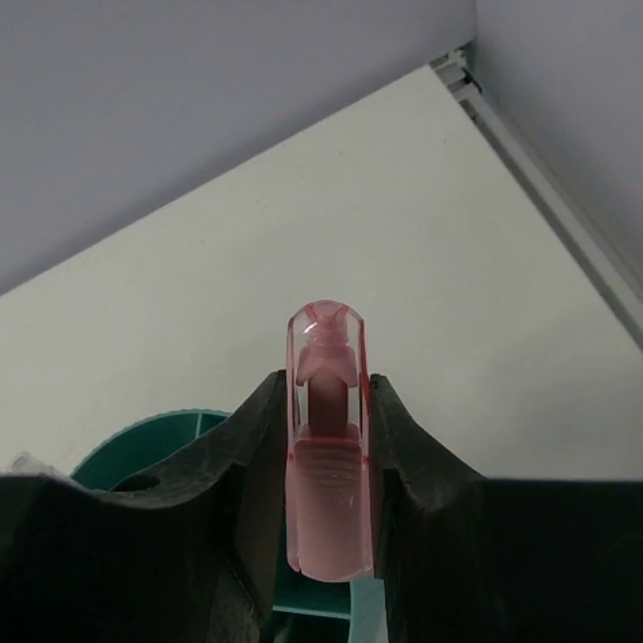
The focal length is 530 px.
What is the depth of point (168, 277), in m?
0.379
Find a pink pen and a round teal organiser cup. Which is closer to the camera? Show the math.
Pink pen: pixel (330, 543), depth ≈ 14.7 cm
Round teal organiser cup: pixel (320, 613), depth ≈ 19.0 cm
Comparison: 14.7 < 19.0
Closer: pink pen
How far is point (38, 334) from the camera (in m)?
0.389
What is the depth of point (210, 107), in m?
0.349
